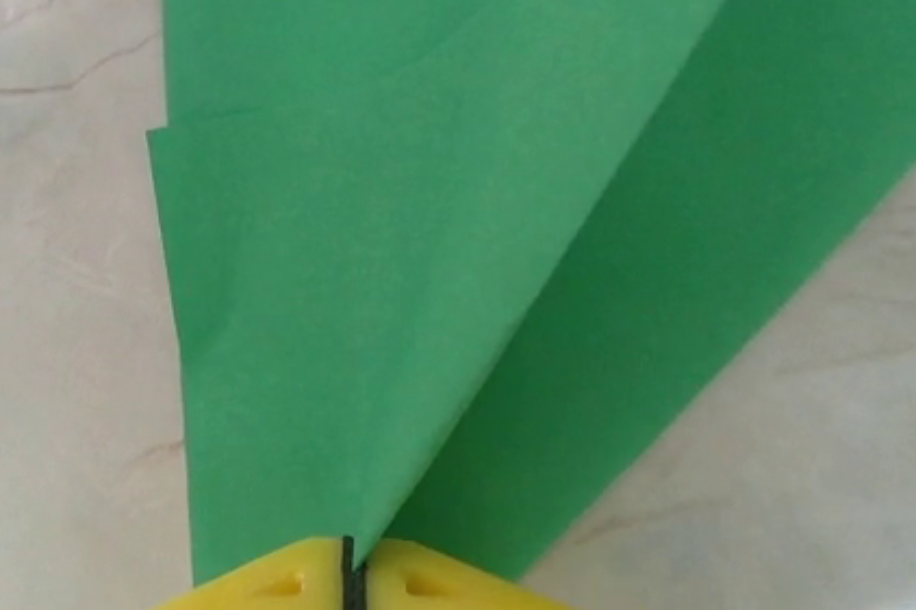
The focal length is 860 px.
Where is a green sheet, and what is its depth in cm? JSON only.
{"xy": [561, 35], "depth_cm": 10.0}
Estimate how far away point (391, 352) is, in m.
0.103
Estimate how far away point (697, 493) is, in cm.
9.7
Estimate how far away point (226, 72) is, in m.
0.110
